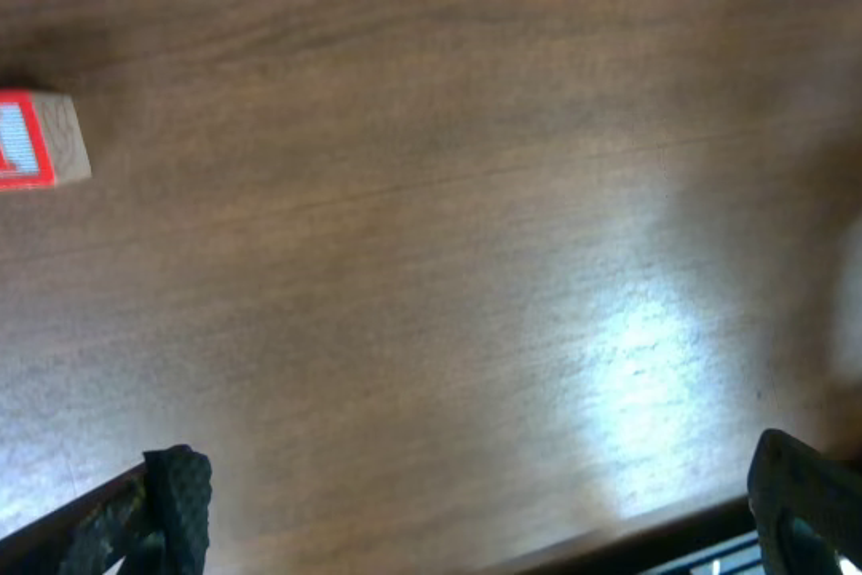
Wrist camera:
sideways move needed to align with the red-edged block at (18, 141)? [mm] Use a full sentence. The sideways correction needed to align the end effector with the red-edged block at (18, 141) is 143 mm to the left.
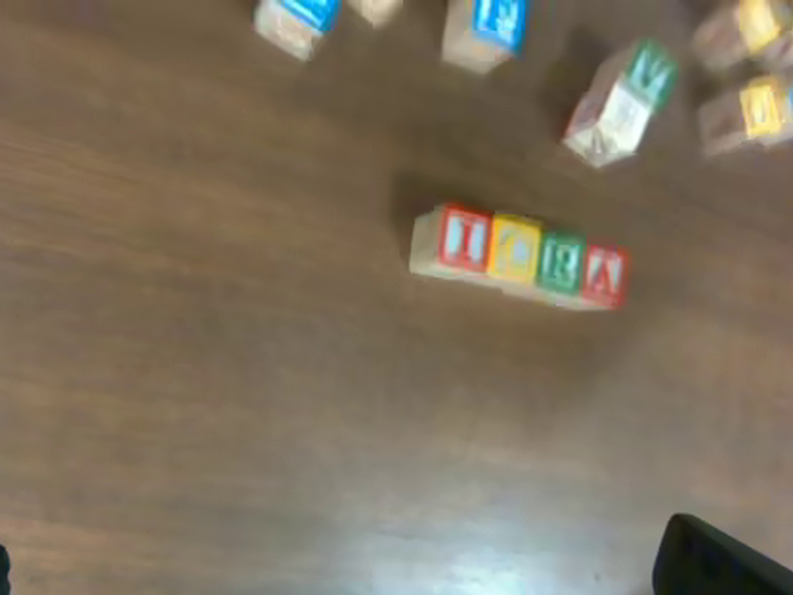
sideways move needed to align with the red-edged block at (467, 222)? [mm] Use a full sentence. The sideways correction needed to align the end effector with the red-edged block at (467, 222) is 80 mm to the right.
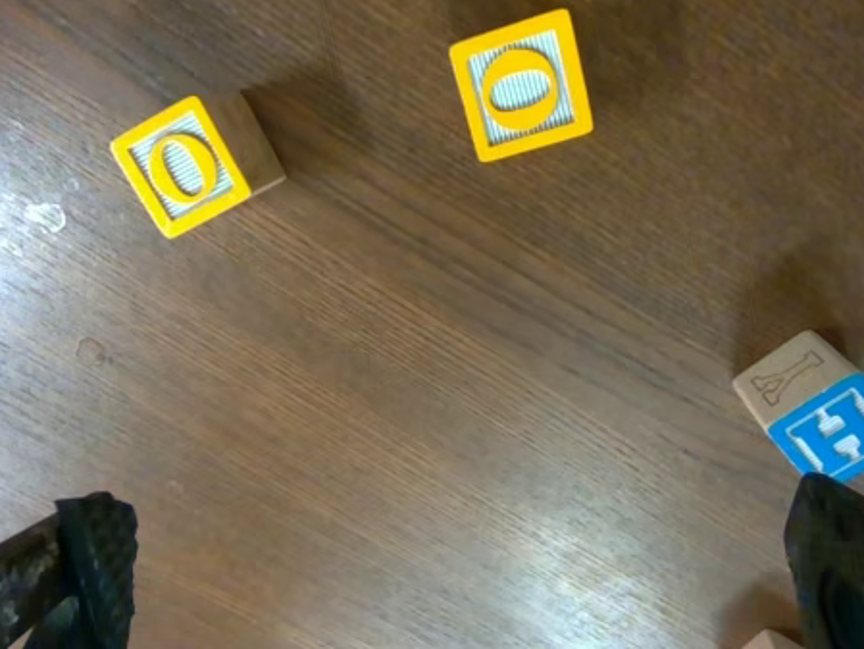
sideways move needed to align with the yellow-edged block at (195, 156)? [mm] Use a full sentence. The sideways correction needed to align the end effector with the yellow-edged block at (195, 156) is 66 mm to the left.
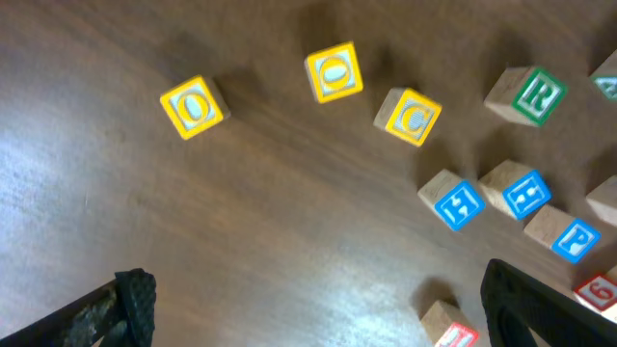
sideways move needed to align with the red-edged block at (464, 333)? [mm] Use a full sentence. The sideways correction needed to align the end effector with the red-edged block at (464, 333) is 134 mm to the right.
